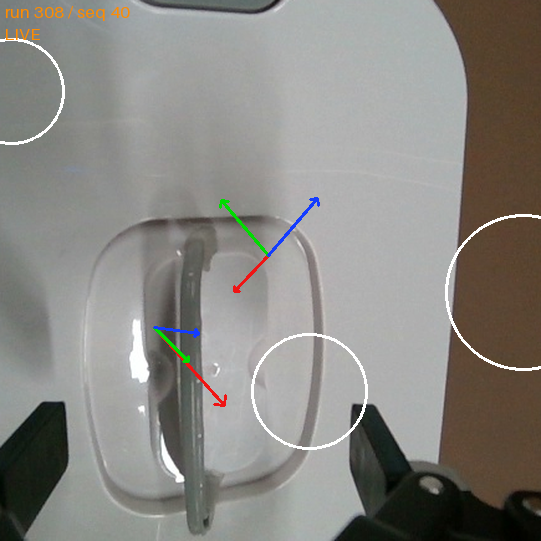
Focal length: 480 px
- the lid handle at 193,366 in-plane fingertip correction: 8 mm left, then 12 mm up
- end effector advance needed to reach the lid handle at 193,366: 32 mm
